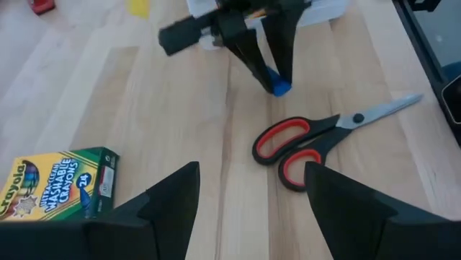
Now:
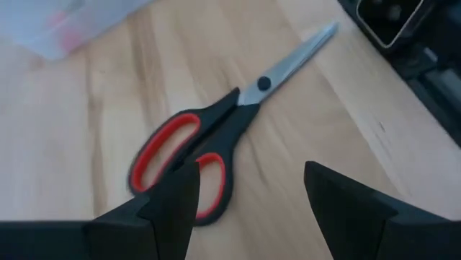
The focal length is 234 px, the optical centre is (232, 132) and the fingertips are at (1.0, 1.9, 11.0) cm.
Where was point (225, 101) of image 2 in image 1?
[328, 120]
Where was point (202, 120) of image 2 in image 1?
[310, 127]
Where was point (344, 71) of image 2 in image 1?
[418, 128]
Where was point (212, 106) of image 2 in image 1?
[319, 121]
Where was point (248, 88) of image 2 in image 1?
[346, 117]
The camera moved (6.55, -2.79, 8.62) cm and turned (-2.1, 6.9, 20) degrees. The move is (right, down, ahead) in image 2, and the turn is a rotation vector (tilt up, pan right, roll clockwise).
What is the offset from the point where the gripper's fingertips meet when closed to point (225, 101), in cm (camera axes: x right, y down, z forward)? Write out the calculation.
In image 1: (328, 120)
Lens distortion: small
With the camera's turn undone = (328, 120) rotated by (2.1, -6.9, -20) degrees = (287, 86)
Shift in x = 287 − 225 = 62 px
Pixels from centre = 287 − 232 = 55 px
Depth = (focal length × move right − pixels from centre × move ahead) ÷ shift = (234 × 6.55 − 55 × 8.62) ÷ 62 = (1532.7 − 474.1) ÷ 62 = 1058.6 ÷ 62 = 17.1 cm
Right of the camera = (x − centre x) × depth ÷ focal length = (225 − 232) × 17.1 ÷ 234 = -0.5 cm
Down from the camera = (y − centre y) × depth ÷ focal length = (101 − 132) × 17.1 ÷ 234 = -2.3 cm
From the fingertips = (right, down, depth) − fingertips = (-0.5, -2.3, 17.1) − (1.0, 1.9, 11.0) = (-1.5, -4.2, 6.1) cm
Between the fingers? no
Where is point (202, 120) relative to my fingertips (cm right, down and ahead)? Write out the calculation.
In image 1: (310, 127)
Lens distortion: small
With the camera's turn undone = (310, 127) rotated by (2.1, -6.9, -20) degrees = (273, 98)
Shift in x = 273 − 202 = 71 px
Pixels from centre = 273 − 232 = 41 px
Depth = (focal length × move right − pixels from centre × move ahead) ÷ shift = (234 × 6.55 − 41 × 8.62) ÷ 71 = (1532.7 − 353.42) ÷ 71 = 1179.28 ÷ 71 = 16.6 cm
Right of the camera = (x − centre x) × depth ÷ focal length = (202 − 232) × 16.6 ÷ 234 = -2.1 cm
Down from the camera = (y − centre y) × depth ÷ focal length = (120 − 132) × 16.6 ÷ 234 = -0.9 cm
From the fingertips = (right, down, depth) − fingertips = (-2.1, -0.9, 16.6) − (1.0, 1.9, 11.0) = (-3.1, -2.8, 5.6) cm
Between the fingers? no
